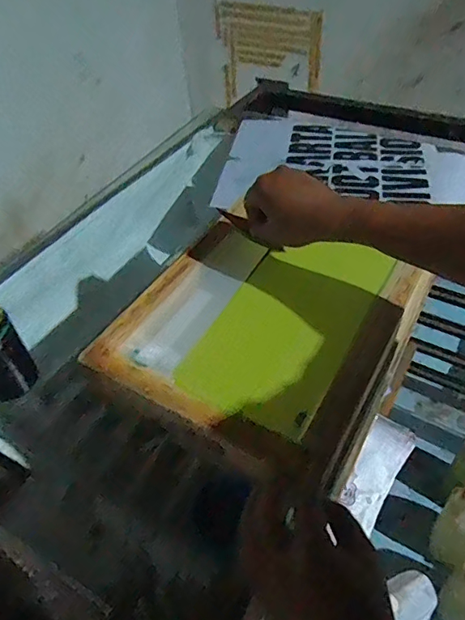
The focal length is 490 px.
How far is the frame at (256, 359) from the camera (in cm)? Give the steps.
Opposite edges: (79, 354), (352, 471)
Physical size ≈ 30.8 cm
Size in pixels = √((352 − 79)² + (471 − 354)²) = 297 px
Distance from the camera = focal length × physical size / size in pixels = 490 × 30.8 / 297 = 50.8 cm
